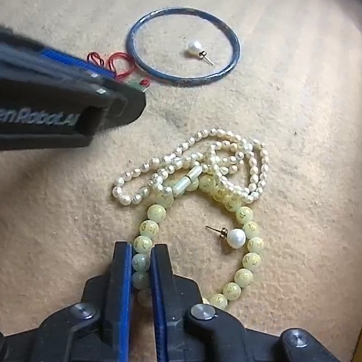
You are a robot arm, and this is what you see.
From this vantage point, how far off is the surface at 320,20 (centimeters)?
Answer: 21.7 centimeters
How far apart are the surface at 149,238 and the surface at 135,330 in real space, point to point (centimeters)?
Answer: 4.0 centimeters
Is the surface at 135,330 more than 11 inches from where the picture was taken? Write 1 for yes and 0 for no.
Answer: 0
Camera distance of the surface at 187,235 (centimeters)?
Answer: 13.4 centimeters
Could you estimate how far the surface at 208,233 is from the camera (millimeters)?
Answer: 135 millimeters
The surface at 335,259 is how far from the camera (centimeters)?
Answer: 13.6 centimeters
